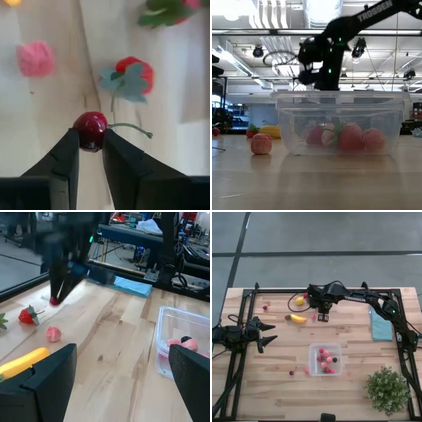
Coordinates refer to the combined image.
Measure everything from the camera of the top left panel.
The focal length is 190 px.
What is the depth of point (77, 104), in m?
0.163
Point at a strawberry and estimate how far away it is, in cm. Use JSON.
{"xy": [133, 74], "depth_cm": 14.5}
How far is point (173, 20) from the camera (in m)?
0.152
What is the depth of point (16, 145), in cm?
15.9
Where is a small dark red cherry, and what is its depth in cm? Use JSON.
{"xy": [89, 130], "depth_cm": 10.3}
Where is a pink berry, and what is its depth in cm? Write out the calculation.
Location: (34, 58)
Edges: (17, 64), (52, 55)
Apparent size = sqrt((52 - 17)^2 + (64 - 55)^2) = 36 px
Real size ≈ 2.8 cm
Depth = focal length * real size / apparent size = 190 * 2.8 / 36 = 14.8 cm
